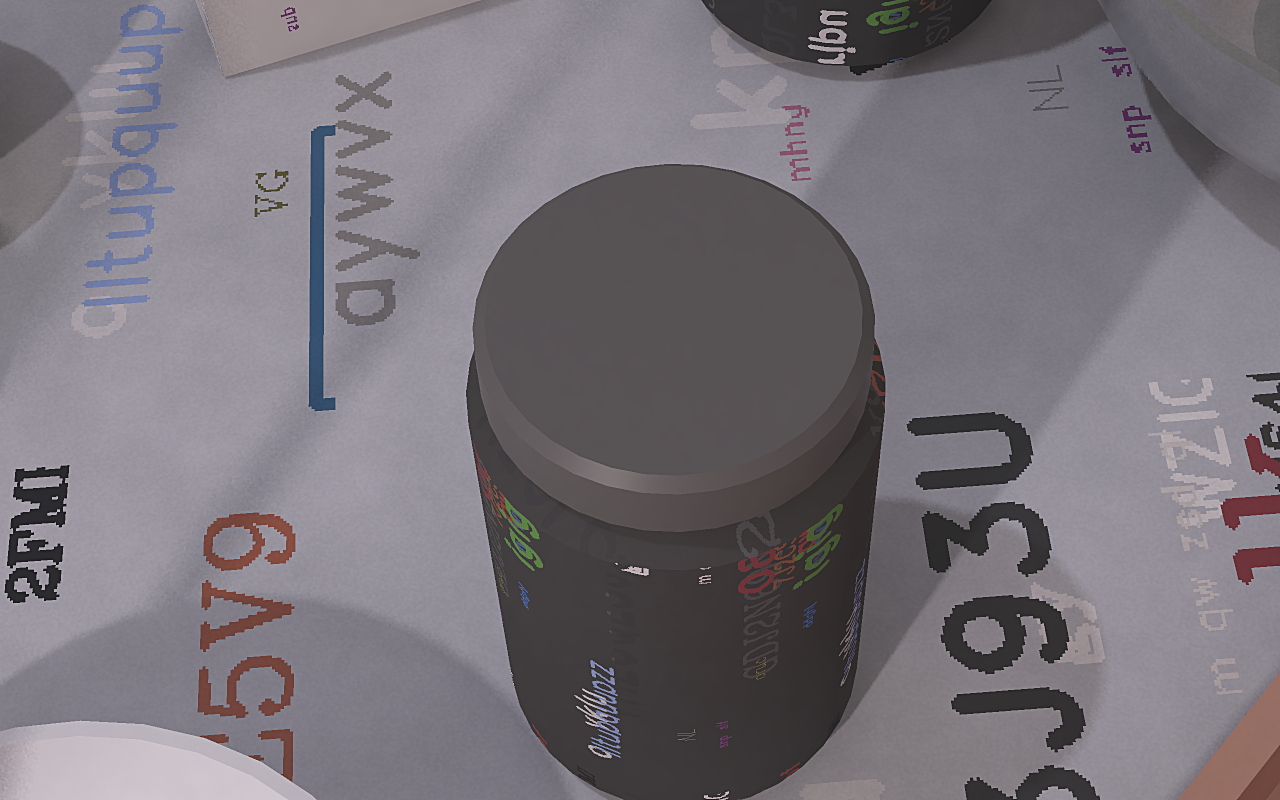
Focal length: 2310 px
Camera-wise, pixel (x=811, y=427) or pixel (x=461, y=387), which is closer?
pixel (x=811, y=427)
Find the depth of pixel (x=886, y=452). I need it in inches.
18.7
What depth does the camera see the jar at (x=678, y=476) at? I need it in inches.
13.2
